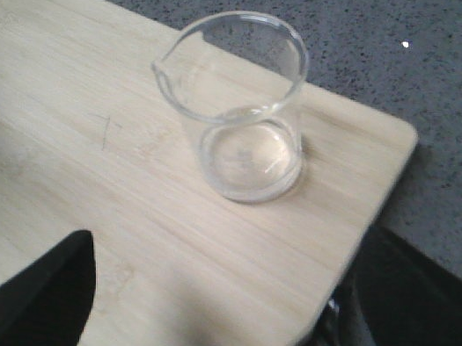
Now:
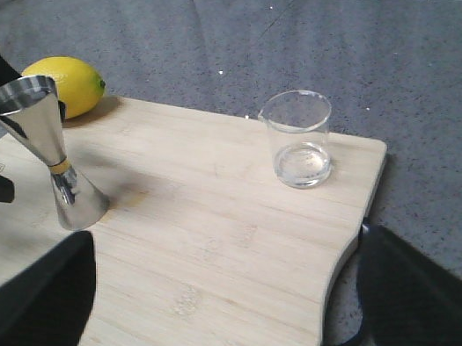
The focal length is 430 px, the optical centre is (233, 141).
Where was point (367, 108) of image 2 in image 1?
[404, 43]
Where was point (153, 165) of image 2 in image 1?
[14, 101]
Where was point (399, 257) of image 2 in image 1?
on the gripper
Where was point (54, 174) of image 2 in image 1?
out of view
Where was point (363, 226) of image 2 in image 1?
[327, 313]
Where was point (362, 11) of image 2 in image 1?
out of view
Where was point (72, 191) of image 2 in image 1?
out of view
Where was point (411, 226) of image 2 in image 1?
hidden
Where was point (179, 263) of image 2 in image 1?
out of view
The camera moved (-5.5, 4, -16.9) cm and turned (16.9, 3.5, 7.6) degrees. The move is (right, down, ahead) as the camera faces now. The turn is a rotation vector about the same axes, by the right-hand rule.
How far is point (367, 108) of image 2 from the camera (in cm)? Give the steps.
Same point in image 1: (404, 43)
Lens distortion: small
Corrected for the turn = (404, 43) rotated by (-16.9, -3.5, -7.6) degrees = (364, 153)
Shift in y = 153 - 108 = 45 px
Pixels from centre = 153 - 141 = 12 px
Depth = (focal length * move down - pixels from centre * move ahead) / shift = (430 * 4 - 12 * (-16.9)) / 45 = (1720 - (-202.8)) / 45 = 1922.8 / 45 = 42.7 cm
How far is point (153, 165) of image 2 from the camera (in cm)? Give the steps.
Same point in image 1: (14, 101)
Lens distortion: small
Corrected for the turn = (14, 101) rotated by (-16.9, -3.5, -7.6) degrees = (-22, 263)
Shift in x = -22 - 153 = -175 px
Pixels from centre = -22 - 233 = -255 px
Depth = (focal length * move right - pixels from centre * move ahead) / shift = (430 * (-5.5) - (-255) * (-16.9)) / (-175) = (-2365 - 4309.5) / (-175) = -6674.5 / (-175) = 38.1 cm
